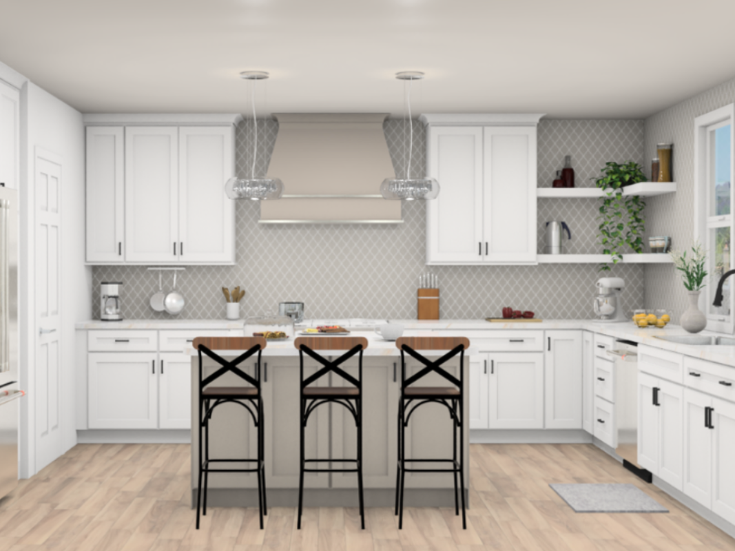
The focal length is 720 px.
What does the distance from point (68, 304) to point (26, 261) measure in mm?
868

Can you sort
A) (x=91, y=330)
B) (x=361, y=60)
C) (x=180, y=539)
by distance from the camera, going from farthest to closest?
(x=91, y=330) → (x=361, y=60) → (x=180, y=539)

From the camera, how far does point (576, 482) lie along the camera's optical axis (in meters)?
4.78

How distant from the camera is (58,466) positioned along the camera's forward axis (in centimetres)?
514

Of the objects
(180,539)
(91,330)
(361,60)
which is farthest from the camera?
(91,330)

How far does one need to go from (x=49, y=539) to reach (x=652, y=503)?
342 centimetres

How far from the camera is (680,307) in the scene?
5768mm

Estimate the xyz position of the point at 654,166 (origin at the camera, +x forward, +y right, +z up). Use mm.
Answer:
(5922, 2353, 897)

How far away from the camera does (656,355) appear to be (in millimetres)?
4533

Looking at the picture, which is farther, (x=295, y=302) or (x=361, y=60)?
(x=295, y=302)

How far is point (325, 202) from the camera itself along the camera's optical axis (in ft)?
20.0

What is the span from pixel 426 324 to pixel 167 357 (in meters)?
2.15

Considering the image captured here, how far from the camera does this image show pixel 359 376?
12.6 feet

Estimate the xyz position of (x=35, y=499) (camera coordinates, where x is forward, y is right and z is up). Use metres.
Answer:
(4.35, -2.04, -1.37)

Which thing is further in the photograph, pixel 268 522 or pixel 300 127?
pixel 300 127

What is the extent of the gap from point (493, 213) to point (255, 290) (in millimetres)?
2191

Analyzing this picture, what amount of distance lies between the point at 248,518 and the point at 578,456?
107 inches

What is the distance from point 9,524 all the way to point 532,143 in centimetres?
475

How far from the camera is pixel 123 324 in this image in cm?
583

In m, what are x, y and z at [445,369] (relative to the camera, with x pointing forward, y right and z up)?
(4.27, 0.46, -0.56)

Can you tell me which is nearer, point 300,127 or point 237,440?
point 237,440

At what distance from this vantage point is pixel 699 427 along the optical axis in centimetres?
398

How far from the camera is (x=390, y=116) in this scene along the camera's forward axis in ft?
20.4
